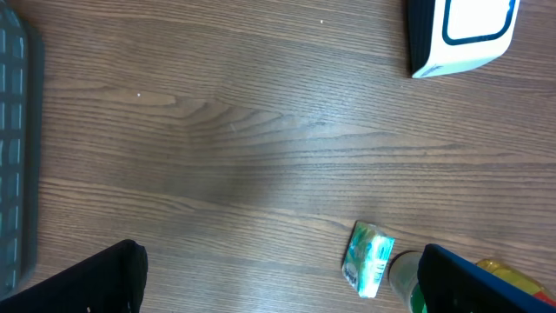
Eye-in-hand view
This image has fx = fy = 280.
**Question:** Say how far point (413, 267) is from point (280, 242).
[A] 3.9 inches
[B] 6.6 inches
[C] 11.1 inches
**Answer:** [B]

**Question:** How far does the camera sit from point (55, 229)?
[A] 21.3 inches
[B] 13.9 inches
**Answer:** [B]

**Question:** Compute the norm of the vector from point (55, 229) to point (521, 215).
[A] 13.9 inches
[B] 8.0 inches
[C] 24.3 inches
**Answer:** [C]

**Question:** How far apart are point (403, 284) and point (186, 135) in real space, point to point?
[A] 26.9 inches
[B] 119.2 inches
[C] 56.6 inches
[D] 12.8 inches
**Answer:** [D]

